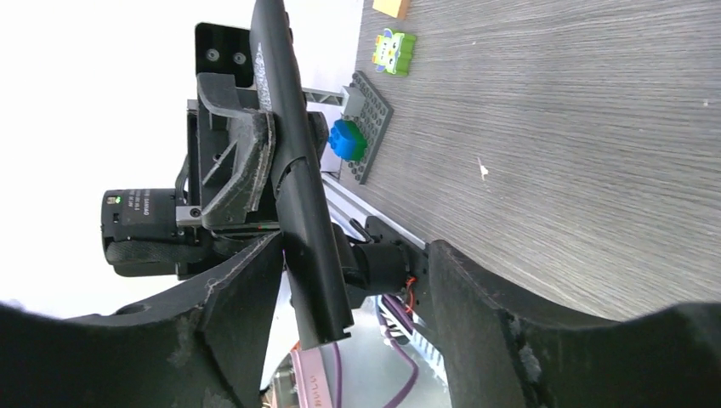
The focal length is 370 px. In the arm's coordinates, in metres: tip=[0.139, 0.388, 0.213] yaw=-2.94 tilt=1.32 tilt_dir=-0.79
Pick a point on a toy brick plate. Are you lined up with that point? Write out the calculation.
Toy brick plate: at (374, 119)
Spot straight below the gripper: (635, 240)
Gap right in the image ≈ -0.314 m
Gap up in the image ≈ 0.160 m
Image right, in the arm's axes = (cos(yaw), sin(yaw)) = (cos(-2.94), sin(-2.94)) = (-0.980, -0.200)
Image up, in the arm's axes = (-sin(yaw), cos(yaw)) = (0.200, -0.980)
Move = gap right * image right + gap up * image up = -0.314 * (-0.980, -0.200) + 0.160 * (0.200, -0.980) = (0.340, -0.094) m
Target = tip + move = (0.139, 0.388) + (0.340, -0.094) = (0.479, 0.294) m
Length of the move = sqrt(0.340^2 + (-0.094)^2) = 0.353 m
Lined up (within 0.02 m)? 0.353 >= 0.02, so no
